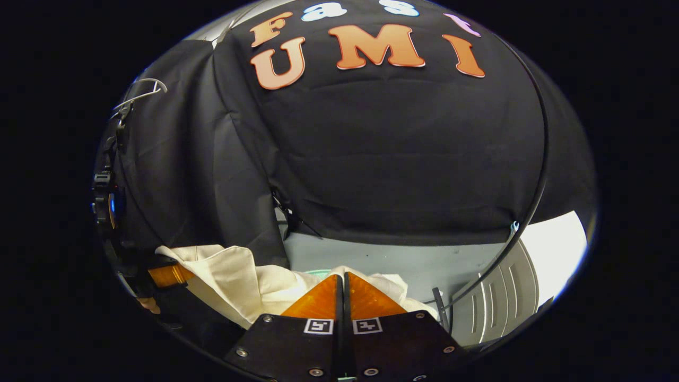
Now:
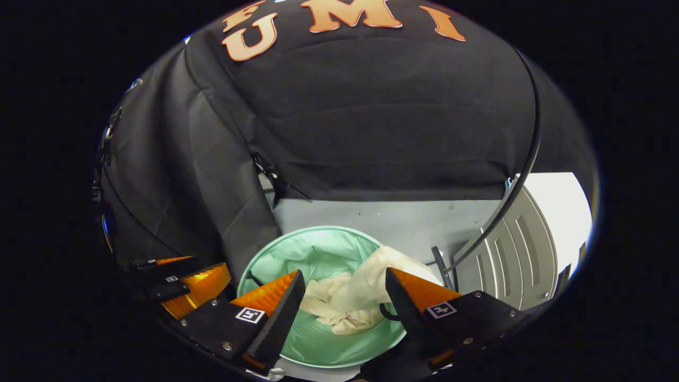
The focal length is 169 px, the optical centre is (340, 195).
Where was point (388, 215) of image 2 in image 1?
[395, 258]
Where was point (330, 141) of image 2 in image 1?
[347, 185]
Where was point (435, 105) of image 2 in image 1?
[449, 154]
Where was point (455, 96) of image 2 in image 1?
[468, 144]
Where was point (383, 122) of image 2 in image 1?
[398, 170]
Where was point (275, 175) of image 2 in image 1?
[290, 210]
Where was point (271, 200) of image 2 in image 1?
[283, 232]
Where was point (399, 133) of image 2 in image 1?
[413, 182]
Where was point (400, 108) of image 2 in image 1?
[416, 157]
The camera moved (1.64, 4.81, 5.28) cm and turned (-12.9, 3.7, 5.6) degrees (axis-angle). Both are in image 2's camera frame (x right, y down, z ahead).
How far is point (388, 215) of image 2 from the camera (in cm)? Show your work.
In image 1: (395, 258)
Lens distortion: too large to triangulate
Depth ≈ 96.8 cm
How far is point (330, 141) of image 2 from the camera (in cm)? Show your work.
In image 1: (347, 185)
Lens distortion: too large to triangulate
Depth ≈ 85.8 cm
